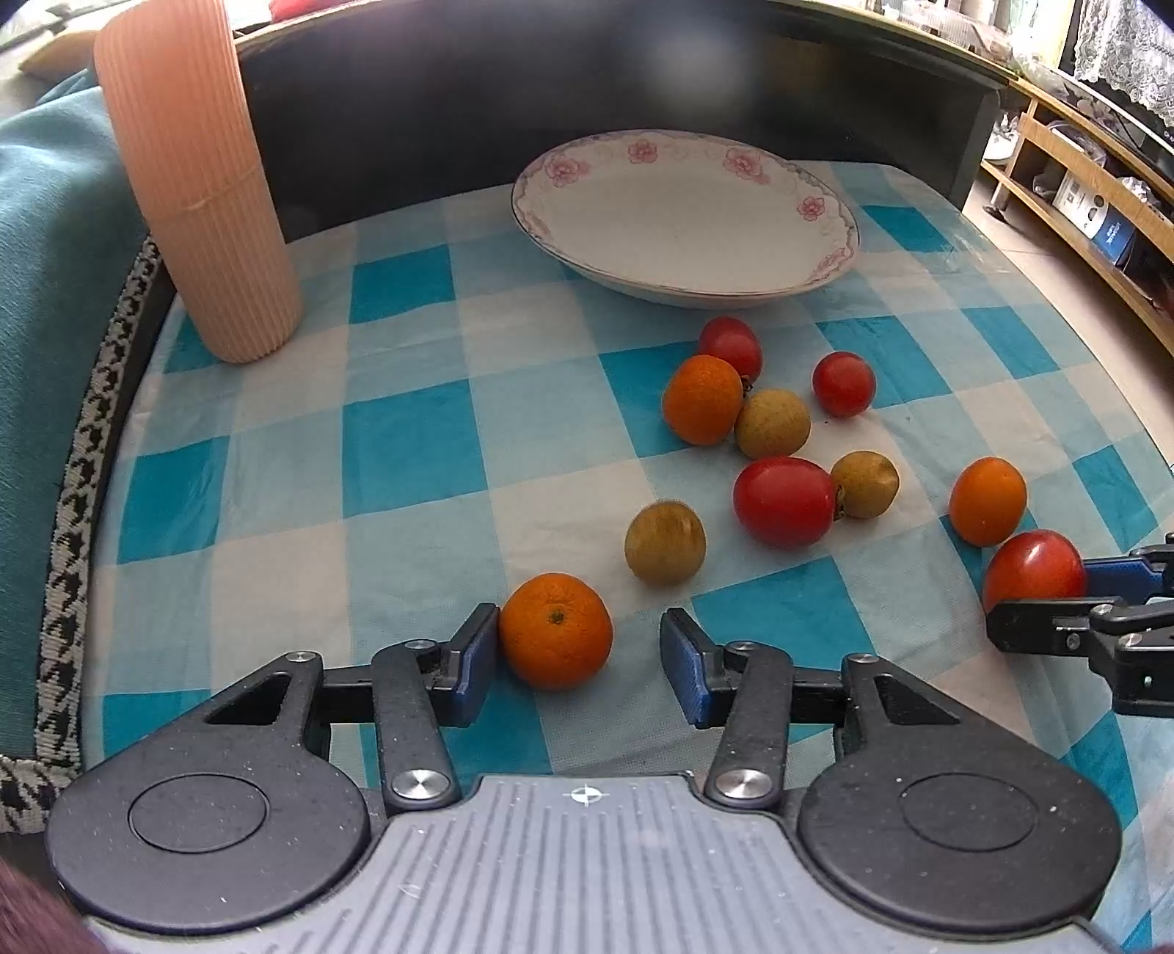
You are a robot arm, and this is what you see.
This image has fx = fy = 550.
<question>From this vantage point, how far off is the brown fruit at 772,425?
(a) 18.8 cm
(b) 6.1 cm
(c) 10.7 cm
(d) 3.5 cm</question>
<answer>(a) 18.8 cm</answer>
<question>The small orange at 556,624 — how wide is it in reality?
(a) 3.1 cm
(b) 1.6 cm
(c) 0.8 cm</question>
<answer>(a) 3.1 cm</answer>
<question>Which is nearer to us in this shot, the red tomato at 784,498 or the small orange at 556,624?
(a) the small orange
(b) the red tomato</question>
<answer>(a) the small orange</answer>
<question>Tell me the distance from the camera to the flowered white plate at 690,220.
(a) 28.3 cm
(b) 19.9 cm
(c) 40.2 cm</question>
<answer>(a) 28.3 cm</answer>
